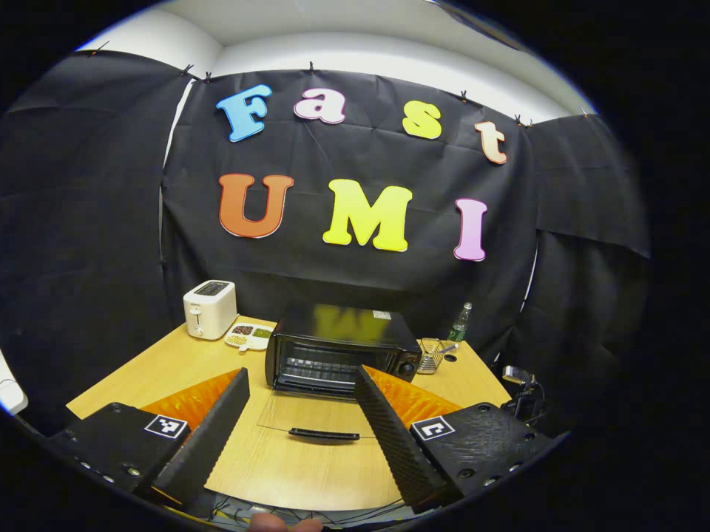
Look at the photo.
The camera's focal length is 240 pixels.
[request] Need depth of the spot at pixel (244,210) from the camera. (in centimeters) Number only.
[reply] 78.6
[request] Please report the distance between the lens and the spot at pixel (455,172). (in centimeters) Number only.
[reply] 84.3
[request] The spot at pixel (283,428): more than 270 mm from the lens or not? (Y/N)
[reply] Y
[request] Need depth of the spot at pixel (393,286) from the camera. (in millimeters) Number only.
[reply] 878
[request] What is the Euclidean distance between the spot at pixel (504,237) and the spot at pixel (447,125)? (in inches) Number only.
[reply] 23.6
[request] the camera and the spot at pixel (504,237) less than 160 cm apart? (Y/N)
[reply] Y
